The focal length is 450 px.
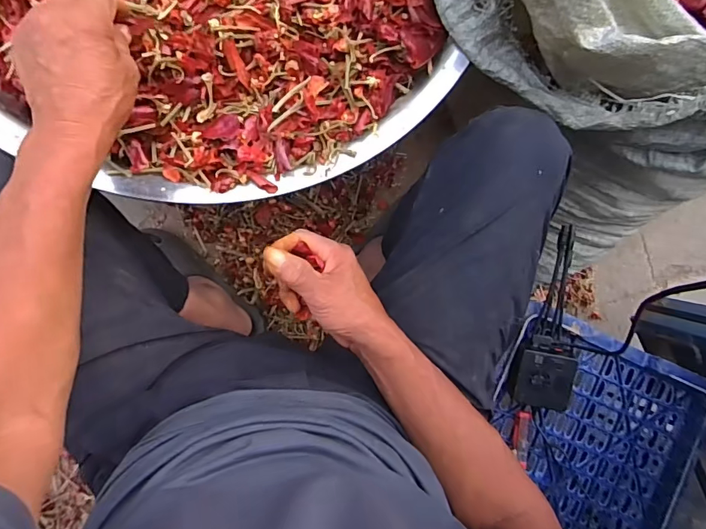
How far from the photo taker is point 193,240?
83.7 cm

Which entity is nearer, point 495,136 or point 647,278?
point 495,136

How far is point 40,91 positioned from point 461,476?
465 millimetres

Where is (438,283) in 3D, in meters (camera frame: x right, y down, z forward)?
(0.084, 0.019, 0.433)

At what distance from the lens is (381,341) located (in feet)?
1.344

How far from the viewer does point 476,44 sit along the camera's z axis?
17.94 inches

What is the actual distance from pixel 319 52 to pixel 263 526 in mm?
399

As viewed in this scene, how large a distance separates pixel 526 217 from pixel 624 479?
51.9cm

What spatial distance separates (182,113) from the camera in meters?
0.451

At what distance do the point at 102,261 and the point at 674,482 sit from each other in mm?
831

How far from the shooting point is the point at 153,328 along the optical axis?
1.553 ft

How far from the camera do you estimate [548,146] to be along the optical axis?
0.408m

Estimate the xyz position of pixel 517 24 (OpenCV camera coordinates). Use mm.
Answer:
(174, -254, 463)

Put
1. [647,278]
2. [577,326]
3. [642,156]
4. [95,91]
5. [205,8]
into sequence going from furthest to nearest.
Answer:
1. [647,278]
2. [577,326]
3. [642,156]
4. [205,8]
5. [95,91]

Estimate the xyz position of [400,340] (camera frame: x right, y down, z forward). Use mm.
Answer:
(45, 70, 415)

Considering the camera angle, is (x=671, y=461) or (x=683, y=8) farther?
(x=671, y=461)

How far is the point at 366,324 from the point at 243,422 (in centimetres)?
12.9

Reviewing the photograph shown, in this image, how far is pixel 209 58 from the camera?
16.60 inches

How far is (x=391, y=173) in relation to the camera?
857mm

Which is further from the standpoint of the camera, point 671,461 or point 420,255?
point 671,461

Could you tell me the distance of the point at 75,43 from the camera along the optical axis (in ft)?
1.138

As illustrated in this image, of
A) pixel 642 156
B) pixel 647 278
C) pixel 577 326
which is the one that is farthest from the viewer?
pixel 647 278

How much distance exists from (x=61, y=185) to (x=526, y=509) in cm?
45.6
